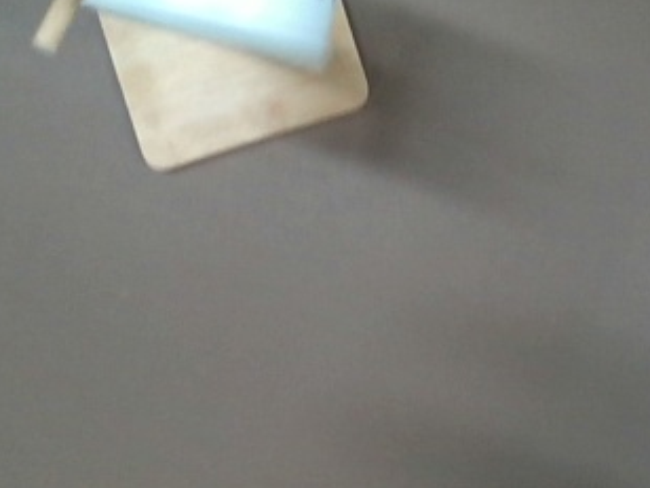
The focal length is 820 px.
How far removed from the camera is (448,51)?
0.554 metres

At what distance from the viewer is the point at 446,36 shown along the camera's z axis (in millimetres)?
553

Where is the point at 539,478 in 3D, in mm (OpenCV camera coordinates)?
(150, 164, 560)

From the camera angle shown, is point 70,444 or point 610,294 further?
point 70,444

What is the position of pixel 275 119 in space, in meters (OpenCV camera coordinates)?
(-0.033, -0.084, 0.560)

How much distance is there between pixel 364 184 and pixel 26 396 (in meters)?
0.286

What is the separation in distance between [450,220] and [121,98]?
0.799 ft

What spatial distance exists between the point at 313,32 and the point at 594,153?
310 millimetres

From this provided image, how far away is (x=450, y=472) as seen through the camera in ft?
1.857

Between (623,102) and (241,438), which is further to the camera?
(241,438)

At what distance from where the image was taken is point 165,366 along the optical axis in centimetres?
58.3

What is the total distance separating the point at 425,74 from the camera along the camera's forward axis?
556mm

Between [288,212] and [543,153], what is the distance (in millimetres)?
179

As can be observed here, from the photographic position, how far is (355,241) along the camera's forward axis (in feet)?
1.856

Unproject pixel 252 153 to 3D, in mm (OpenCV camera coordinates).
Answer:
(-50, -62, 570)

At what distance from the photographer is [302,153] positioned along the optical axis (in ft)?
1.859

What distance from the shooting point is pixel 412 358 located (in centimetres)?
56.5

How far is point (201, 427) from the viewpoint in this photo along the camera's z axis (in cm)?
58.2

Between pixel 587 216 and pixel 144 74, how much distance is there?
1.038 ft

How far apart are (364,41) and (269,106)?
7.8cm

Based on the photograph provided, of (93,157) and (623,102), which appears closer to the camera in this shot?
(623,102)
